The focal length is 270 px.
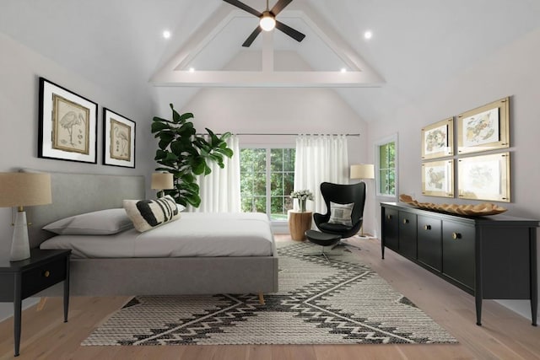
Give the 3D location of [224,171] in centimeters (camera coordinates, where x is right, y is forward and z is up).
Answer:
(-89, 538, 17)

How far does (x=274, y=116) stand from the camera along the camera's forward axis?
5.56m

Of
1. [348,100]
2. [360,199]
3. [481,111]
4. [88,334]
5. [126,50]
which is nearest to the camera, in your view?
[88,334]

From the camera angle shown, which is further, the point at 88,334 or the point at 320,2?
the point at 320,2

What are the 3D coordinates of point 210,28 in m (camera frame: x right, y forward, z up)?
(-0.89, 4.06, 2.26)

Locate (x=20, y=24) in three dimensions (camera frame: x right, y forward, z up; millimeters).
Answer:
(-1907, 2084, 1194)

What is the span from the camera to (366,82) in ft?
13.7

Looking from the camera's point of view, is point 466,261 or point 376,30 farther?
point 376,30

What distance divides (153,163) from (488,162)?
4758 millimetres

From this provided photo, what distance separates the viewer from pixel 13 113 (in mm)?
2139

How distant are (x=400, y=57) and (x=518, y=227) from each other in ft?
8.22

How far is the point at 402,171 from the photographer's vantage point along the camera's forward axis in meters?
4.38

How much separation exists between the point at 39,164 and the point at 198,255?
1.61 metres

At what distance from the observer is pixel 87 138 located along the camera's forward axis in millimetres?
2982

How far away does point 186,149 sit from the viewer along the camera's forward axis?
4.54 metres

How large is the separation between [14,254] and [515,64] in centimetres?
414

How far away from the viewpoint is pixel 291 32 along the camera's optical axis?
3.11 meters

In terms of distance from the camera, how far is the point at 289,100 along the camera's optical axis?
558 centimetres

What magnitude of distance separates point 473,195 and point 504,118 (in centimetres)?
80

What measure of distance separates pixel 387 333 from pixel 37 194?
2.59 meters

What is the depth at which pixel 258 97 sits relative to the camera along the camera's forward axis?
18.2ft

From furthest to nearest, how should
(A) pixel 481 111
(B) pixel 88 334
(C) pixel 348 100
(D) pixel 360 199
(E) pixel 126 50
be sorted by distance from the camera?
(C) pixel 348 100, (D) pixel 360 199, (E) pixel 126 50, (A) pixel 481 111, (B) pixel 88 334

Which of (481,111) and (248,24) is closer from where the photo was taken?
(481,111)
